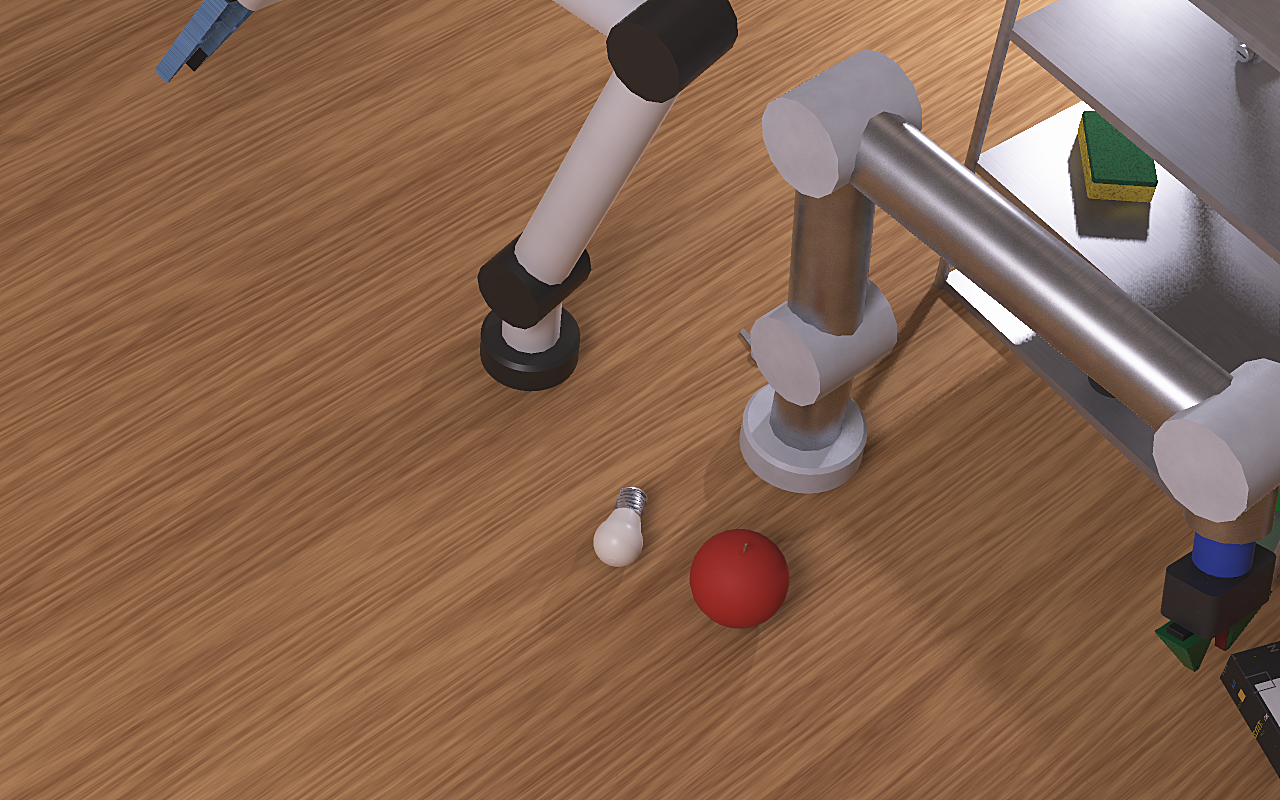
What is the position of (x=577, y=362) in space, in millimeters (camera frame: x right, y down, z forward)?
(-58, -35, 2177)

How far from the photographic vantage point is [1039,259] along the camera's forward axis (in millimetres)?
1758

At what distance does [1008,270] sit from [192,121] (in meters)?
0.945

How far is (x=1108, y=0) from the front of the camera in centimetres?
206.3

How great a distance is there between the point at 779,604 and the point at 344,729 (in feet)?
1.229

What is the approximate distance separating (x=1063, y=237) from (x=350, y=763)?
2.549 feet

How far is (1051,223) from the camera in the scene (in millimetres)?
2106

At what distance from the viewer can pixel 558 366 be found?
2.138 metres

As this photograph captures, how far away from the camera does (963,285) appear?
2269 millimetres

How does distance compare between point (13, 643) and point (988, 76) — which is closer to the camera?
point (13, 643)

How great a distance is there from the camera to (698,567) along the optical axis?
1971 millimetres

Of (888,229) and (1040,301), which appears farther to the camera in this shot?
(888,229)

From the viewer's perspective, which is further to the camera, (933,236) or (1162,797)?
(1162,797)

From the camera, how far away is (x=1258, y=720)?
1963 millimetres

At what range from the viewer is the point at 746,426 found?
6.910ft

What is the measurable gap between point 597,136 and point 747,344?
0.393 metres

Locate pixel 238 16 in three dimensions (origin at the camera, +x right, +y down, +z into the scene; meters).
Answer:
(-0.387, -0.370, 2.272)
